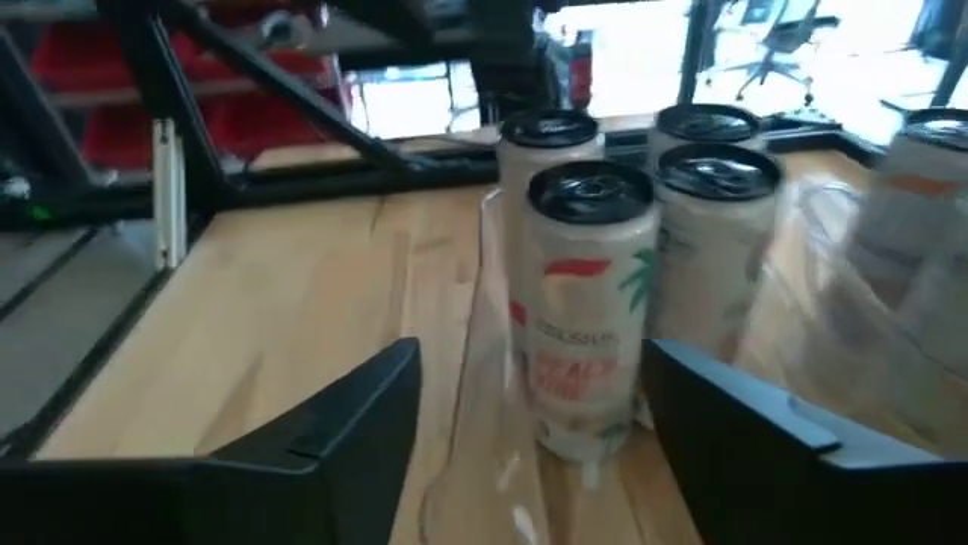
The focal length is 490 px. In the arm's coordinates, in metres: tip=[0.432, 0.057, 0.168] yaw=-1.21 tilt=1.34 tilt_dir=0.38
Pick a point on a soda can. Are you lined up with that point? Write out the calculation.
Soda can: pixel (714, 123)
Where the gripper would land if lowered vertically: below the picture
Gap right in the picture: about 0.099 m
Gap up in the picture: about 0.164 m
Picture right, in the arm's axes = (cos(yaw), sin(yaw)) = (cos(-1.21), sin(-1.21)) = (0.353, -0.936)
Picture up, in the arm's axes = (-sin(yaw), cos(yaw)) = (0.936, 0.353)
Move = gap right * picture right + gap up * picture up = 0.099 * (0.353, -0.936) + 0.164 * (0.936, 0.353) = (0.188, -0.035) m
Goal = tip + move = (0.432, 0.057) + (0.188, -0.035) = (0.620, 0.022) m
Length of the move = sqrt(0.188^2 + (-0.035)^2) = 0.191 m
Lined up (within 0.02 m)? 0.191 >= 0.02, so no
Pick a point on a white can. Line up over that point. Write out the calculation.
White can: pixel (720, 180)
Where the gripper would land if lowered vertically: below the picture
Gap right in the picture: about 0.082 m
Gap up in the picture: about 0.106 m
Picture right, in the arm's axes = (cos(yaw), sin(yaw)) = (cos(-1.21), sin(-1.21)) = (0.353, -0.936)
Picture up, in the arm's axes = (-sin(yaw), cos(yaw)) = (0.936, 0.353)
Move = gap right * picture right + gap up * picture up = 0.082 * (0.353, -0.936) + 0.106 * (0.936, 0.353) = (0.128, -0.039) m
Goal = tip + move = (0.432, 0.057) + (0.128, -0.039) = (0.560, 0.018) m
Length of the move = sqrt(0.128^2 + (-0.039)^2) = 0.134 m
Lined up to begin with (within 0.02 m)? 0.134 >= 0.02, so no
